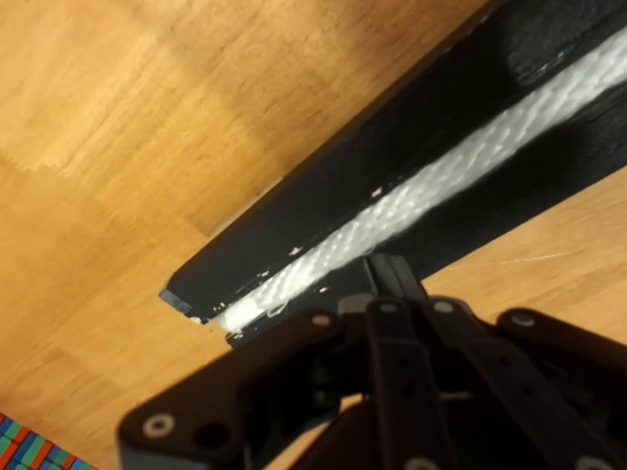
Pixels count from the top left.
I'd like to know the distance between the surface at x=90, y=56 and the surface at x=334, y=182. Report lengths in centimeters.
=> Approx. 13.7 cm
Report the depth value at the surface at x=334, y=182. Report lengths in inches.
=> Approx. 6.9 in
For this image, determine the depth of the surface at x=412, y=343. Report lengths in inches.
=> Approx. 4.1 in
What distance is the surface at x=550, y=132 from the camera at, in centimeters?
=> Approx. 15.2 cm
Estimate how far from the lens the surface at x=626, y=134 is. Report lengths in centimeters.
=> Approx. 14.9 cm
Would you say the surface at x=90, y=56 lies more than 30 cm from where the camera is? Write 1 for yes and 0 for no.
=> 0
